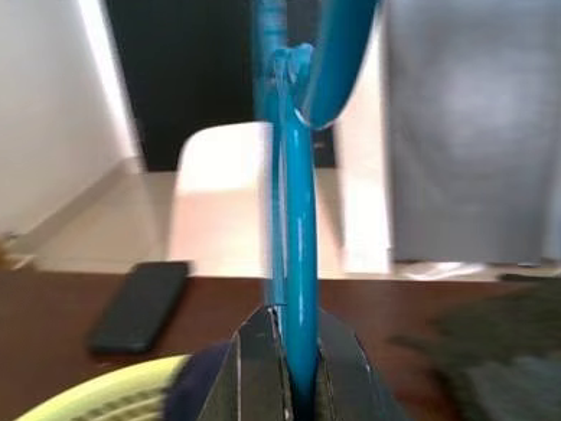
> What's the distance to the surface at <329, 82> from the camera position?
8 cm
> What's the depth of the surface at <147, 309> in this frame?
63 cm
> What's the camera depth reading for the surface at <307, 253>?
8 cm
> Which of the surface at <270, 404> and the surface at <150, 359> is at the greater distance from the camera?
the surface at <150, 359>
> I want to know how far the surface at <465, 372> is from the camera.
46 cm
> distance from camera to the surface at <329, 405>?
8 cm
